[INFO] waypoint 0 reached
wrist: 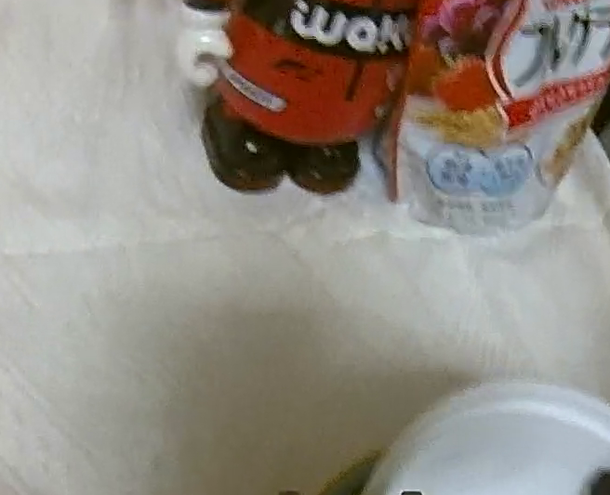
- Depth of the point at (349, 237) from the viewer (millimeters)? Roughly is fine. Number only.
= 386
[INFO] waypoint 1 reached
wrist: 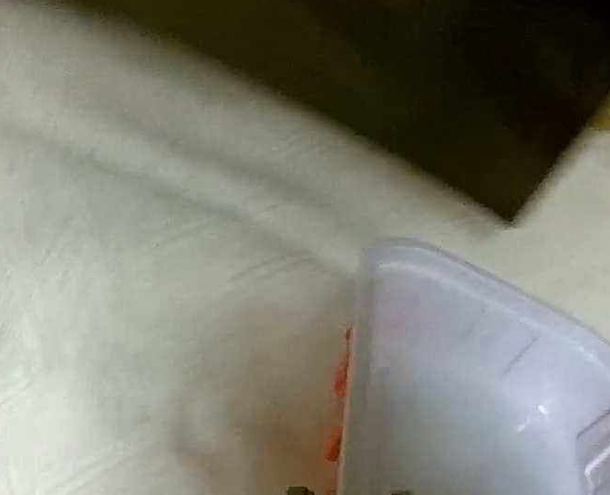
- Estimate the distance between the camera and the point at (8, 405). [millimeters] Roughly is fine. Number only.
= 269
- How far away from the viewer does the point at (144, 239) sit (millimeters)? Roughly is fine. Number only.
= 317
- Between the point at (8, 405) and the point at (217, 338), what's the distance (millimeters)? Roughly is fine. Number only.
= 99
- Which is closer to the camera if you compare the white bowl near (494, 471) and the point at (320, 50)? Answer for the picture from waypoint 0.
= white bowl near (494, 471)
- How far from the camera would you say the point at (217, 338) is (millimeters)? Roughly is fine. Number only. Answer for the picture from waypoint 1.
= 310
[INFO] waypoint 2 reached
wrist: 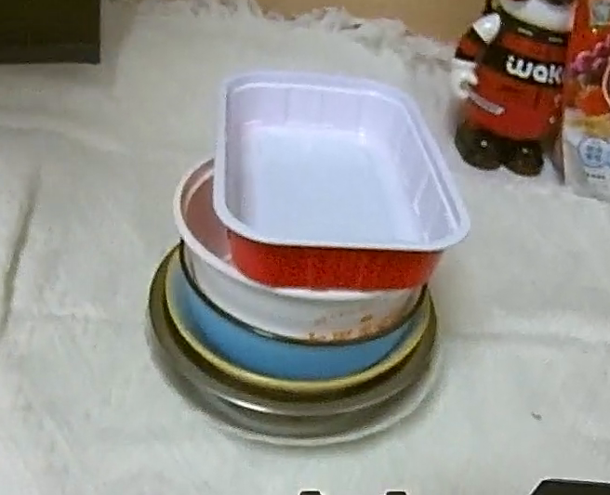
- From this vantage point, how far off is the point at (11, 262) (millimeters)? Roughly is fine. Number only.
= 494
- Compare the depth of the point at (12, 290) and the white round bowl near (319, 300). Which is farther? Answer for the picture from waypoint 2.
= point at (12, 290)
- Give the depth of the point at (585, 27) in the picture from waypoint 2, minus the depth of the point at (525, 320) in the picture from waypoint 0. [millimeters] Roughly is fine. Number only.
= 183
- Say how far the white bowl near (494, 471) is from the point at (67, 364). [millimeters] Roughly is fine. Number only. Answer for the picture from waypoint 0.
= 194
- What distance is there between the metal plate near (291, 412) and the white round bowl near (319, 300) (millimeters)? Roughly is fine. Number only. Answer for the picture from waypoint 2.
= 69
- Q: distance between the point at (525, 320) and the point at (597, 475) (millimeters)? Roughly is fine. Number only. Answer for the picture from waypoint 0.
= 194
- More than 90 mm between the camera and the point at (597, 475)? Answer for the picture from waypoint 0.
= Yes
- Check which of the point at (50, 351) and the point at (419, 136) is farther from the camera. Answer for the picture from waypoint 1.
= point at (419, 136)
